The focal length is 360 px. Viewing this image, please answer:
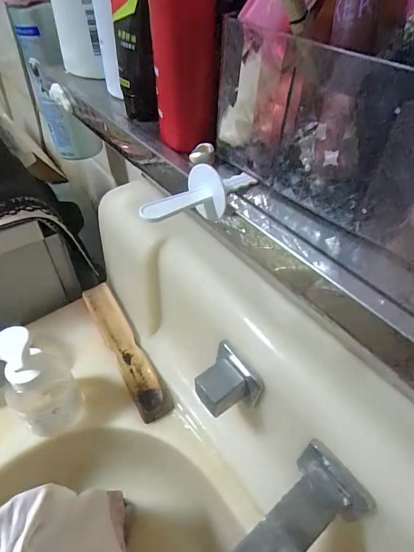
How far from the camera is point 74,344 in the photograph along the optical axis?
0.507 meters

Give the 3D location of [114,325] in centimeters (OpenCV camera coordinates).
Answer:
(-12.9, 7.0, 50.4)

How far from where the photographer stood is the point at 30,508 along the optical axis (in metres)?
0.279

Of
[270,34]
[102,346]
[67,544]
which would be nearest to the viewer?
[270,34]

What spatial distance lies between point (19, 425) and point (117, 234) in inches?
10.29

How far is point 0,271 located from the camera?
0.449m

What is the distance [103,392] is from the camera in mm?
459

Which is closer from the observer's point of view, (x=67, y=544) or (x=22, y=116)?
(x=67, y=544)

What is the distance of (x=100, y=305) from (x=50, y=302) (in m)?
0.067

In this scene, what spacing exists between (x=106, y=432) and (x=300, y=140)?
409mm

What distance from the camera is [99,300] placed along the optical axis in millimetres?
526

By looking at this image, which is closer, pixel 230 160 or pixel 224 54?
pixel 224 54

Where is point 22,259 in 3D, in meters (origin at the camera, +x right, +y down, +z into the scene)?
(-0.232, -0.020, 0.452)

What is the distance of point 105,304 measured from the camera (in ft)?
1.714

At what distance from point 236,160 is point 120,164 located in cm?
43.8

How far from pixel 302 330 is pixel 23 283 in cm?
35.5

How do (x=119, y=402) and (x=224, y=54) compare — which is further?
(x=119, y=402)

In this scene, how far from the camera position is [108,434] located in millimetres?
443

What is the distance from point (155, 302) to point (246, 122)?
0.328m

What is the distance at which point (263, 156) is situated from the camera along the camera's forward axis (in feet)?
0.627

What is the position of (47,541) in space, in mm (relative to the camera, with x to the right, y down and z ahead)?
(-123, 203, 277)

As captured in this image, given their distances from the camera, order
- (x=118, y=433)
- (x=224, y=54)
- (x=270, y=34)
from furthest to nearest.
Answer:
(x=118, y=433) → (x=224, y=54) → (x=270, y=34)

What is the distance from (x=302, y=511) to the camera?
267 mm
